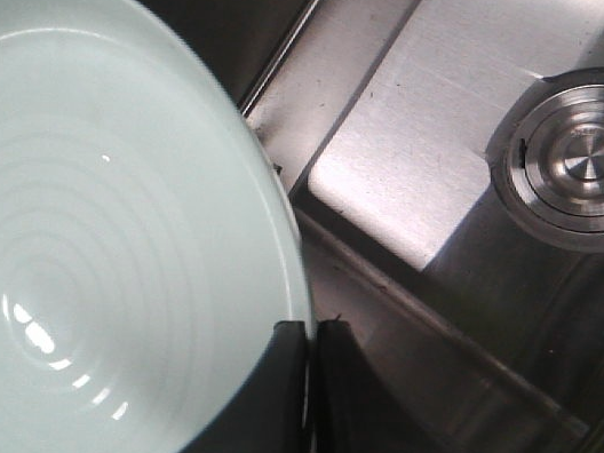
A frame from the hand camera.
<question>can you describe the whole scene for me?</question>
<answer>a pale, glossy round dish fills the left side of the view, with bright reflections on its surface. behind it is a stainless steel sink with a round metal drain on the right. a dark gripper shows at the bottom edge, right by the dish's rim.</answer>
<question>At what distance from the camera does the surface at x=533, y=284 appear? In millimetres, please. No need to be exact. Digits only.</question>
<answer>446</answer>
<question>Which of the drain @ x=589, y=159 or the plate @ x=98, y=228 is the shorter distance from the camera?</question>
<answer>plate</answer>
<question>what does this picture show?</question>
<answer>it's a close-up of a pale round dish by a dark gripper, over a metal sink.</answer>
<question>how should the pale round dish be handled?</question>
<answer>hold it firmly by the rim and keep it from knocking against the metal sink.</answer>
